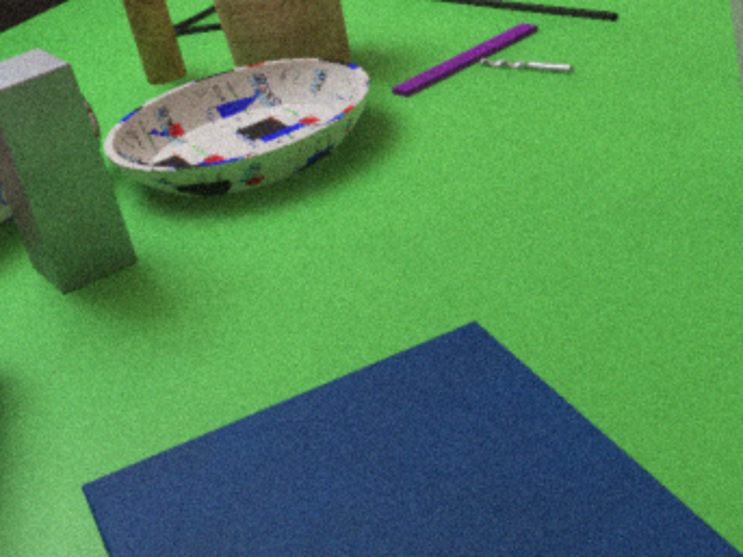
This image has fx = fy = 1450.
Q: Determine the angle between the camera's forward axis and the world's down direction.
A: 63 deg
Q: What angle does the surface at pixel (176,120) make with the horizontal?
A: 48 deg
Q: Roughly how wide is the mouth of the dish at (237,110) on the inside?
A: 125 mm
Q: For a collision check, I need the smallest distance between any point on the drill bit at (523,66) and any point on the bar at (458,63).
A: 7 mm
